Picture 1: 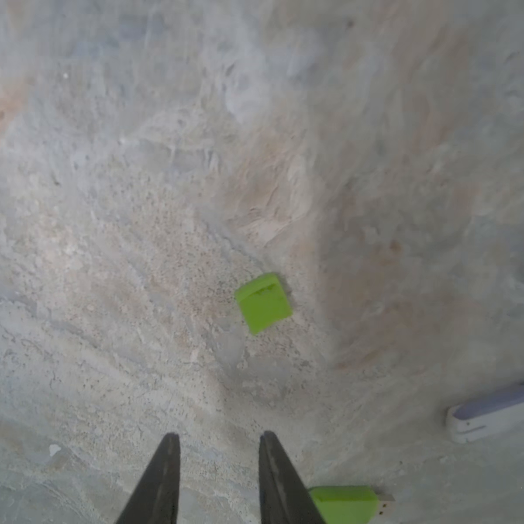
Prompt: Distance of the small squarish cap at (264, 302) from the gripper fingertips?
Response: Roughly 4.9 centimeters.

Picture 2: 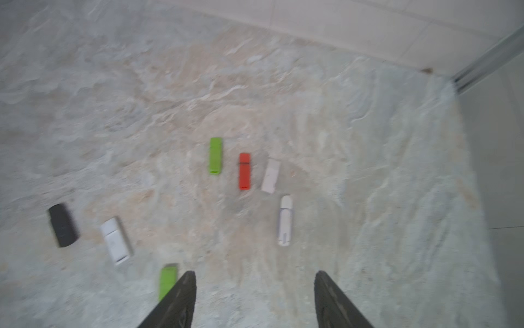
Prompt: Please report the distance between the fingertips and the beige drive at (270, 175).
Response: The beige drive at (270, 175) is 20.1 centimeters away.

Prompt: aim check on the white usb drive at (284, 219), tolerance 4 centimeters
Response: No.

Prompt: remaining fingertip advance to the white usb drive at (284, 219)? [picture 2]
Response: About 14.7 centimeters.

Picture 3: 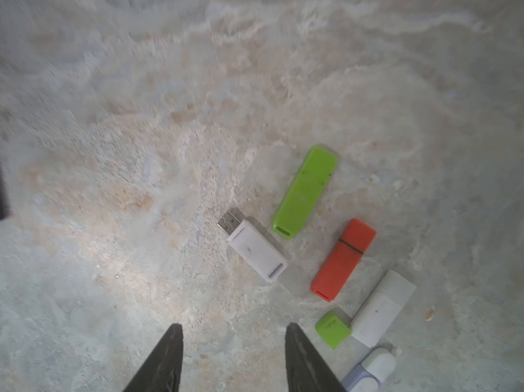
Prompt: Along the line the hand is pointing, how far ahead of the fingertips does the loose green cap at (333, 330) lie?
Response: The loose green cap at (333, 330): 4.2 centimeters.

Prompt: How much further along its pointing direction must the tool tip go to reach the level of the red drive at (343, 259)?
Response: Approximately 5.9 centimeters.

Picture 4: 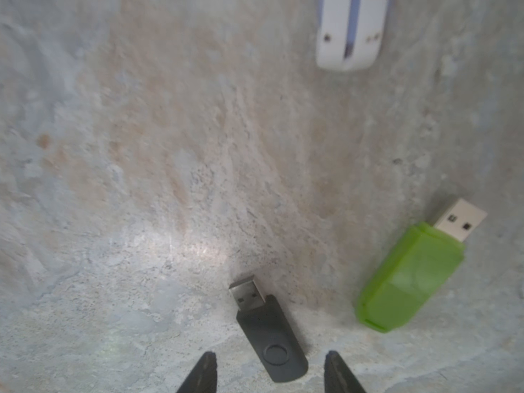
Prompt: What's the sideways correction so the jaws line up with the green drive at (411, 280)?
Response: 5.2 centimeters to the right or so.

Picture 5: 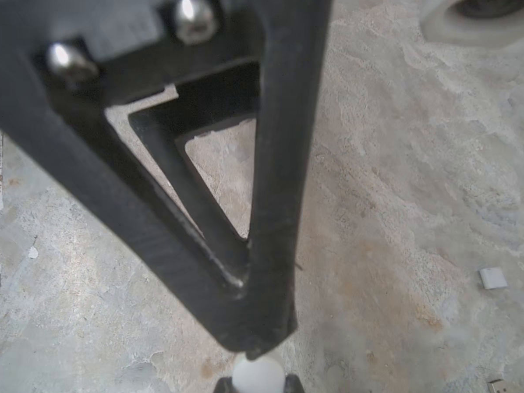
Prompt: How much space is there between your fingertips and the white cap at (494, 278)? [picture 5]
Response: It's 26.5 centimeters.

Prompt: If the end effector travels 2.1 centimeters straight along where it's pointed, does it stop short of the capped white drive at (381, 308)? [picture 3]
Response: Yes.

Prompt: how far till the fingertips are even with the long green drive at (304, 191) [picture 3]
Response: About 7.2 centimeters.

